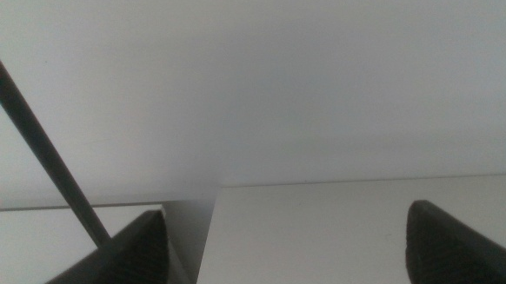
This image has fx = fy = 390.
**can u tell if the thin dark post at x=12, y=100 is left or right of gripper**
left

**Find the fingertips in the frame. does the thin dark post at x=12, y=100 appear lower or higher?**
higher

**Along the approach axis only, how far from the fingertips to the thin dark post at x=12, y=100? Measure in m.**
0.195 meters

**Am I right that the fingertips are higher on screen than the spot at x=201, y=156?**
no

